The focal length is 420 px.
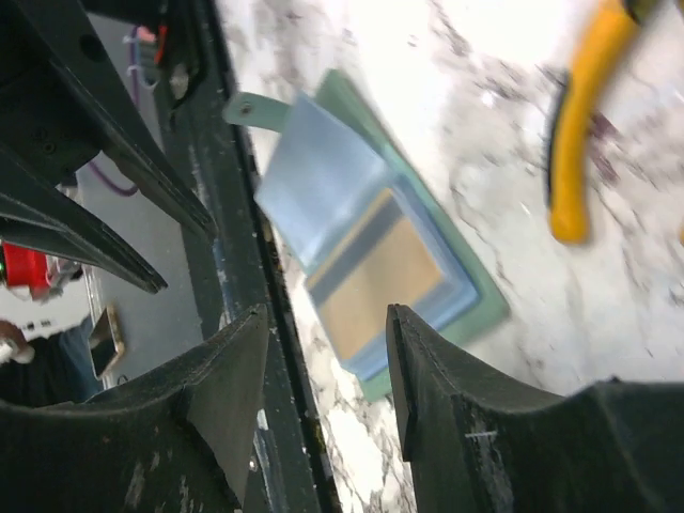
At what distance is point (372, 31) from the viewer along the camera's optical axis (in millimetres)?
216

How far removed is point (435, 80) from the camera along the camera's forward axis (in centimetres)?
19.2

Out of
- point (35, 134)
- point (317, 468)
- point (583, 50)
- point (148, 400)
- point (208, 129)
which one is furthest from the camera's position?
point (208, 129)

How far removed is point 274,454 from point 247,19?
12.99 inches

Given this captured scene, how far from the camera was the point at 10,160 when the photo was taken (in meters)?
0.138

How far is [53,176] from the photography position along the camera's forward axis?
187 millimetres

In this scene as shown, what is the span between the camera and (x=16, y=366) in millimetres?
981

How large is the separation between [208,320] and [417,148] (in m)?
0.269

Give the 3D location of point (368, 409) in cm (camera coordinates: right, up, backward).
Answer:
(1.3, -8.9, -24.7)

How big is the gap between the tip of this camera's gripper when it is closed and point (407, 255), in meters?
0.062

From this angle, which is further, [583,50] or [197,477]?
[583,50]

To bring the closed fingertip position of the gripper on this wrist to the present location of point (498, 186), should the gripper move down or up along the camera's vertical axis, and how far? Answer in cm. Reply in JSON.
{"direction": "up", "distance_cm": 5.0}

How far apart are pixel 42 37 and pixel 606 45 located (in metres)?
0.185

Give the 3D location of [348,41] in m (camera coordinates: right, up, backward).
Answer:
(0.002, 0.120, -0.229)

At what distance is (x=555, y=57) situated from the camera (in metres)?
0.154

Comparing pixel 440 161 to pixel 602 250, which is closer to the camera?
pixel 602 250

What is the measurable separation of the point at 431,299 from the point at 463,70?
4.01 inches

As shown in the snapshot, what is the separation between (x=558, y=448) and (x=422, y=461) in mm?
59

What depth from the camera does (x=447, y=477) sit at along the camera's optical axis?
0.069 meters

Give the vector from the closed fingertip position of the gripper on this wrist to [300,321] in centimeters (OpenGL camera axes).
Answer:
(-2.5, -2.3, -13.8)

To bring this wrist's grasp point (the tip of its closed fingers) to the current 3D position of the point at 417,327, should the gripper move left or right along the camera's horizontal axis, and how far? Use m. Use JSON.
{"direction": "right", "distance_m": 0.026}

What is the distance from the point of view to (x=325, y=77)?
24.4 centimetres

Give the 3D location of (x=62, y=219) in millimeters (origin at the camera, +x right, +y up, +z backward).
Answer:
(-100, 14, -147)

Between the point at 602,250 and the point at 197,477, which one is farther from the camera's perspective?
the point at 602,250

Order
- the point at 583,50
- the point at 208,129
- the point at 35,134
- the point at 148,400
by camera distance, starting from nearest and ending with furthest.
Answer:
the point at 148,400 < the point at 583,50 < the point at 35,134 < the point at 208,129

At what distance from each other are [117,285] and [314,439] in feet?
1.464

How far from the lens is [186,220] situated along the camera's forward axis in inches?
7.05
